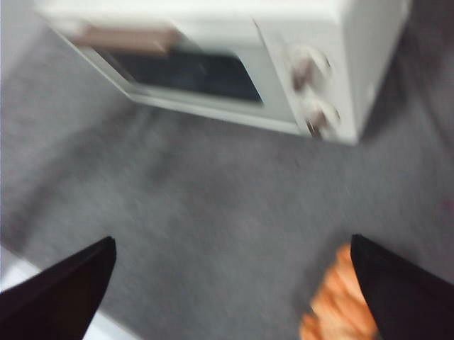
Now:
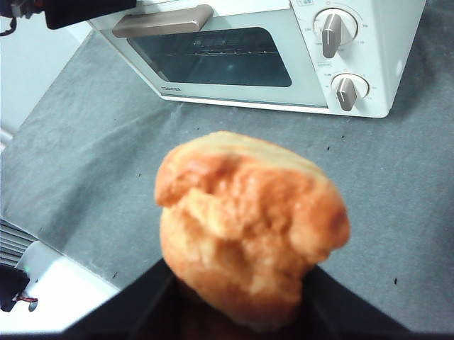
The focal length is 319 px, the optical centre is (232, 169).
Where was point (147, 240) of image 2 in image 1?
hidden
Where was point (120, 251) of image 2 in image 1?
hidden
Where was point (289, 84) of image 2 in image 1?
[261, 104]
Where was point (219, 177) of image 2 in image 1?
moved
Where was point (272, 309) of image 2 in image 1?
moved
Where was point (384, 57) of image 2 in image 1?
[355, 91]
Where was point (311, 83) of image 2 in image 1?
[282, 105]
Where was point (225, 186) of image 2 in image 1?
moved
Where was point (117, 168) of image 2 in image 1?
[81, 170]
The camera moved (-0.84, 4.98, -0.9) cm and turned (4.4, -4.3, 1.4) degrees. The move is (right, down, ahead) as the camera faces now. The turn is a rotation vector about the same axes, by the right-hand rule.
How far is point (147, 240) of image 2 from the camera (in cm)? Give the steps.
Match in image 1: hidden, so can't triangulate
Depth by eye ≈ 44.9 cm
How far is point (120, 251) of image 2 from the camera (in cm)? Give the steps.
Match in image 1: hidden, so can't triangulate
Depth by eye ≈ 46.1 cm
